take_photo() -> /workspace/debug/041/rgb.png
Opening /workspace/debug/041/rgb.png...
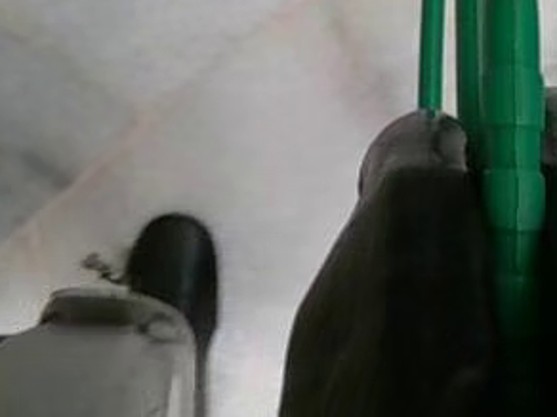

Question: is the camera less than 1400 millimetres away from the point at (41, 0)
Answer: Yes.

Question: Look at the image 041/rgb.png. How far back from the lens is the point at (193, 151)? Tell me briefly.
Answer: Close to 636 millimetres.

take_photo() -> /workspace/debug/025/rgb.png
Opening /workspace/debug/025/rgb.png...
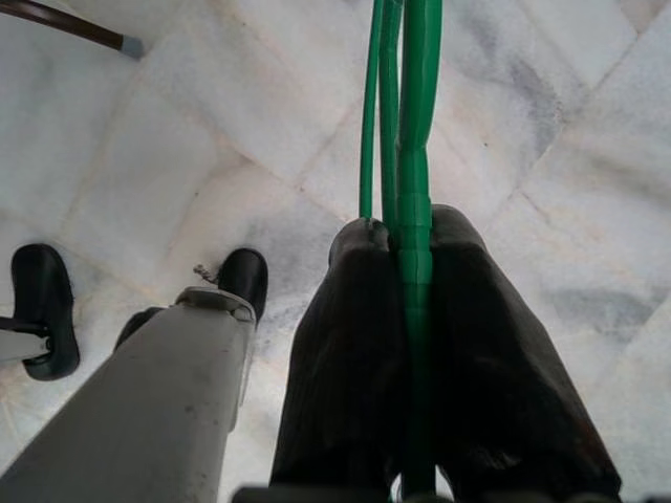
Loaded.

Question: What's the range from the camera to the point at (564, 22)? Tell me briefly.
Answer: Estimated at 638 millimetres.

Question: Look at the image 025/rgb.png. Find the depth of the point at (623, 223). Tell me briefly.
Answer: Close to 679 millimetres.

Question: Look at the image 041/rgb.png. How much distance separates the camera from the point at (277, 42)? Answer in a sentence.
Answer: The depth is 627 millimetres.

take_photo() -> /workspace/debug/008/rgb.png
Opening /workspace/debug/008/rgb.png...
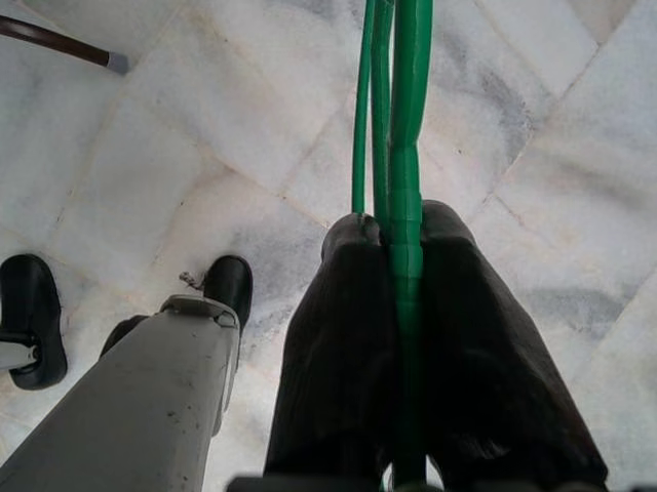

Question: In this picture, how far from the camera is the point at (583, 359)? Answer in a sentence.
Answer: It's about 713 millimetres away.

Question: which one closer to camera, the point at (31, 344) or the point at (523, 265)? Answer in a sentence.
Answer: The point at (31, 344) is the nearer one.

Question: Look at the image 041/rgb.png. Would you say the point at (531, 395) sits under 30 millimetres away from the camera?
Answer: No.

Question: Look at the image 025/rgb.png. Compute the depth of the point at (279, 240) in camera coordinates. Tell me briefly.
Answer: Close to 622 millimetres.

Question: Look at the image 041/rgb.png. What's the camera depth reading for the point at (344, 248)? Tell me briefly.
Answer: 67 millimetres, roughly.

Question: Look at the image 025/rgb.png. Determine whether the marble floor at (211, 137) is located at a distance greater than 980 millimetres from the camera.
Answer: No.

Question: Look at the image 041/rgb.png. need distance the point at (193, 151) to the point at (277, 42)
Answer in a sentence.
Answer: They're about 111 millimetres apart.

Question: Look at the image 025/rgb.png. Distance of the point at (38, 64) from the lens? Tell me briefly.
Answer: Roughly 566 millimetres.

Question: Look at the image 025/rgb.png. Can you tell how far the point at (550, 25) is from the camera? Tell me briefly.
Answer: Somewhere near 636 millimetres.

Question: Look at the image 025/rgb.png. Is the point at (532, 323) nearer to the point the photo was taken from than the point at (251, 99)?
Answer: Yes.

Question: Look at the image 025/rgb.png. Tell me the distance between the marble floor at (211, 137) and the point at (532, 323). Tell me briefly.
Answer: 599 millimetres

